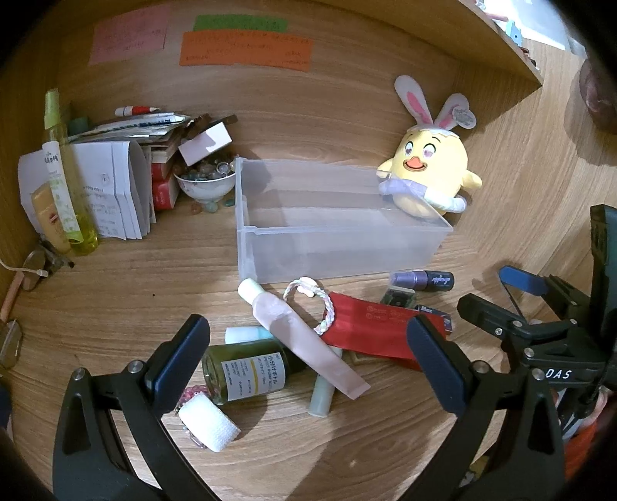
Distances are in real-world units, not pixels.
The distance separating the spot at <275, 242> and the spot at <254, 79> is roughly 11.2 inches.
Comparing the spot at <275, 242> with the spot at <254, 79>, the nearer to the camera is the spot at <275, 242>.
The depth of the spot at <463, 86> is 12.9 inches.
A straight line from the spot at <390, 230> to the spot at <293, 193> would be 6.8 inches long.
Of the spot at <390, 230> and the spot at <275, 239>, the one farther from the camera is the spot at <390, 230>.
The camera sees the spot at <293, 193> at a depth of 13.8 inches.
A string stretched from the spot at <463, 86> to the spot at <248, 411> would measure 24.4 inches.
